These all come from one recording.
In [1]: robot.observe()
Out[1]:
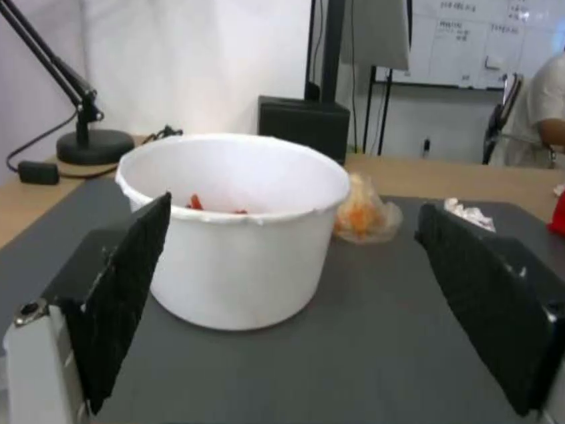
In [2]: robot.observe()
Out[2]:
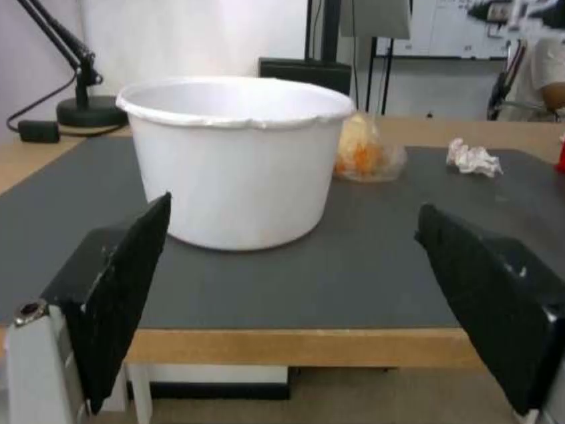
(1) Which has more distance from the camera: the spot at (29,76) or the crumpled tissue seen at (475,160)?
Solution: The spot at (29,76) is the more distant one.
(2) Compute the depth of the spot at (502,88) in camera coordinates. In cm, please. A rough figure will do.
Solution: Around 215 cm.
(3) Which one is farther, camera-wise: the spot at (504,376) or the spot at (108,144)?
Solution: The more distant is the spot at (108,144).
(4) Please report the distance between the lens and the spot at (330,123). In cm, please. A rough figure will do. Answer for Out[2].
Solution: 27 cm, roughly.
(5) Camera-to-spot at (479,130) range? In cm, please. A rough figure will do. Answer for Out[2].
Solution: 76 cm.
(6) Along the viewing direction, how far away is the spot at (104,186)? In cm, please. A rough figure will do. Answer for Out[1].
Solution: The spot at (104,186) sits about 52 cm away.
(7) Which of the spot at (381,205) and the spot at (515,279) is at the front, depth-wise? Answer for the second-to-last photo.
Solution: The spot at (515,279) is closer.
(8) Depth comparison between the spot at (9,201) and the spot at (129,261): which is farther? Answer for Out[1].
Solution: I'd go with the spot at (9,201).
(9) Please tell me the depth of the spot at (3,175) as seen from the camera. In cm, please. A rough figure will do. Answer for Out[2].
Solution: Its depth is about 39 cm.
